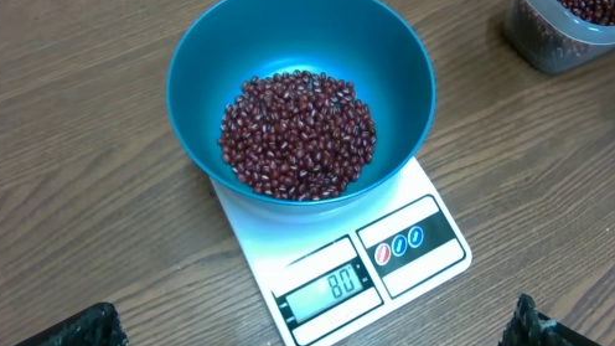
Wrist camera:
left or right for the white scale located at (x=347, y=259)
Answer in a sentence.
Relative to the end effector, the white scale located at (x=347, y=259) falls on the right.
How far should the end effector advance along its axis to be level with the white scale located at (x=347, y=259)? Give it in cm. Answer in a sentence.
Looking down the gripper's axis, the fingertips are behind the white scale located at (x=347, y=259) by 16.6 centimetres.
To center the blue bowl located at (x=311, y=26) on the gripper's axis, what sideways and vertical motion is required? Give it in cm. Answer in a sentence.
The sideways and vertical offset from the gripper's axis to the blue bowl located at (x=311, y=26) is 0.6 centimetres to the left and 4.6 centimetres up.
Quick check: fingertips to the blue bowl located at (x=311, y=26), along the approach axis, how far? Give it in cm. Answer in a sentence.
The forward offset of the blue bowl located at (x=311, y=26) from the gripper's fingertips along the tool axis is 25.6 centimetres.
